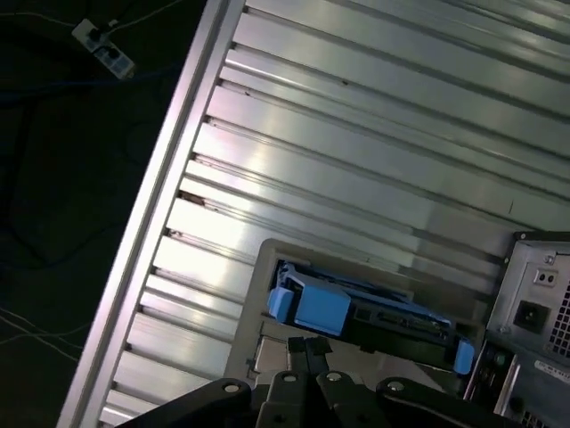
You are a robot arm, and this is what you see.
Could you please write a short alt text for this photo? A black and blue part rests in a grey tray on a slotted metal table, beside a metal equipment case.
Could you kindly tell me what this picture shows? It shows a black gripper over a grey tray that holds a black and blue part, on a ridged metal table with a metal equipment case at the right.
What is the distance between the camera and the spot at pixel (563, 302)? I need it in centimetres. The spot at pixel (563, 302) lies at roughly 28.7 centimeters from the camera.
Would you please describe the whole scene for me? The camera looks down on a shiny, slotted metal work surface, with a black gripper at the bottom edge. A grey tray holding a black and blue component sits near the gripper, next to a metal equipment case with a power socket on the right. To the left of the table, the floor is dark, with some cables and a power strip on it.
